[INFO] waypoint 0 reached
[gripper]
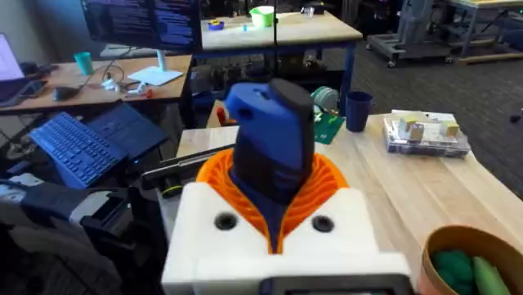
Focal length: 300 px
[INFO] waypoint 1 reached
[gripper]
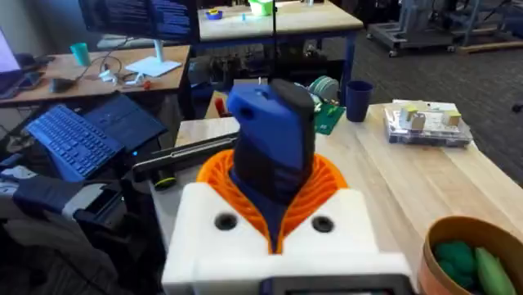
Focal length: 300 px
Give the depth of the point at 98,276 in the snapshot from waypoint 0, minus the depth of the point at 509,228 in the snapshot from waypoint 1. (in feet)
3.0
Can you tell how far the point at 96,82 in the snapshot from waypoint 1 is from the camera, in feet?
4.8
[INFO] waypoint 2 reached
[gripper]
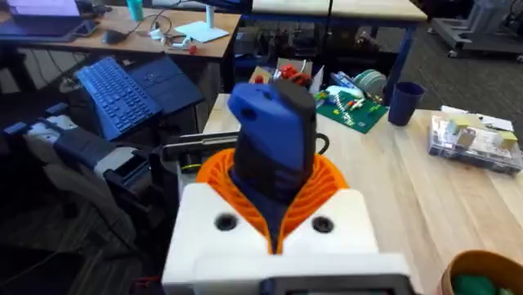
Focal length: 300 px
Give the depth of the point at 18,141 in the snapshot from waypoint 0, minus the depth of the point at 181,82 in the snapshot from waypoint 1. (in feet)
3.3
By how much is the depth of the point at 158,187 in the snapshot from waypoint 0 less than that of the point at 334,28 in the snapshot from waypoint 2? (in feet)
7.3
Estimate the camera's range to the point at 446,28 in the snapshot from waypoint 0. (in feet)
12.5
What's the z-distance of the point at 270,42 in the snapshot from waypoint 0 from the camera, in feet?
7.0
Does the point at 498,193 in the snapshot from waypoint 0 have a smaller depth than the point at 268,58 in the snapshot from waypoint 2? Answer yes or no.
Yes
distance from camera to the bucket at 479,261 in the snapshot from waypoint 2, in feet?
1.4
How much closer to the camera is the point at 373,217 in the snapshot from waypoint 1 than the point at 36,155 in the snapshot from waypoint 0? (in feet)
5.7
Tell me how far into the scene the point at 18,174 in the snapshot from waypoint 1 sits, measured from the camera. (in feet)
1.4
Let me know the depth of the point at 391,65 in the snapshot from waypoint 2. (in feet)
6.9
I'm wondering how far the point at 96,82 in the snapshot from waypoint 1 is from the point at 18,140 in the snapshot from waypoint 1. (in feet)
5.1
